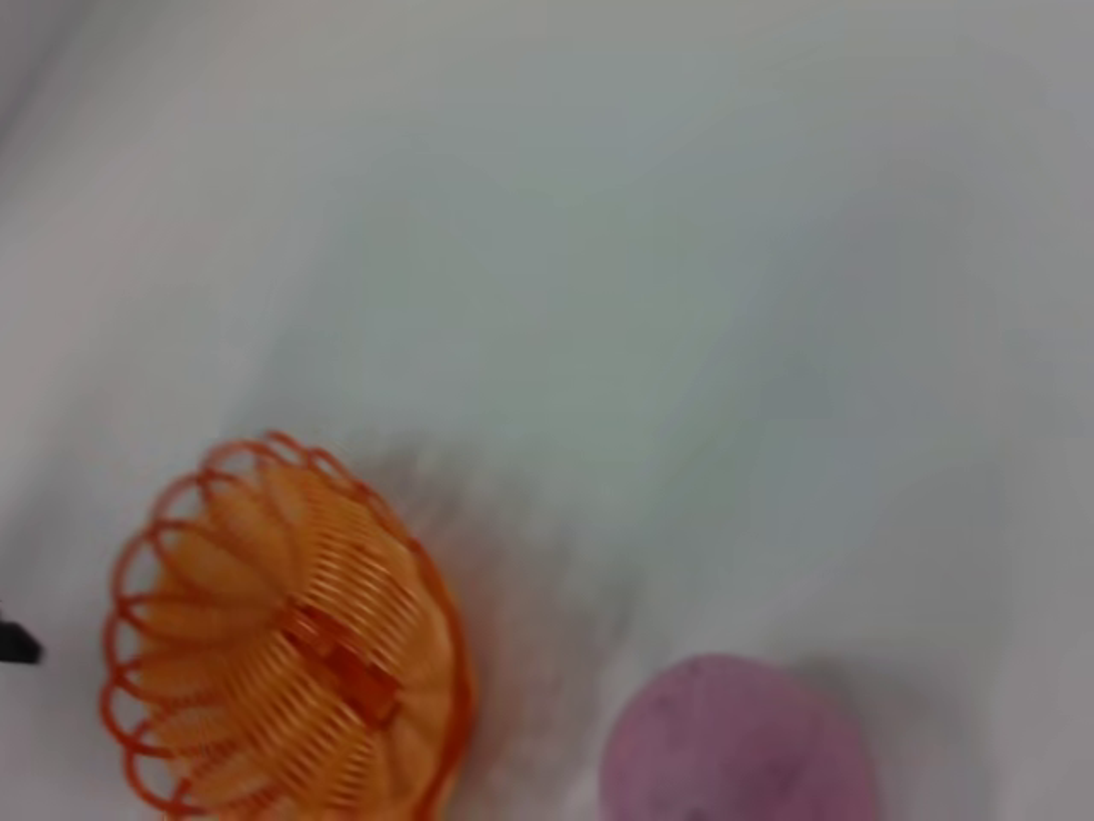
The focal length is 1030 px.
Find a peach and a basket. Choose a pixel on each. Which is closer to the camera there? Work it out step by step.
Peach: pixel (737, 755), depth ~ 23.3 cm
Basket: pixel (281, 643), depth ~ 37.3 cm
Depths: 23.3 < 37.3
Answer: peach
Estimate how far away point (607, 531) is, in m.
0.330
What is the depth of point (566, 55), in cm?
44.0
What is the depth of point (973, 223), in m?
0.305
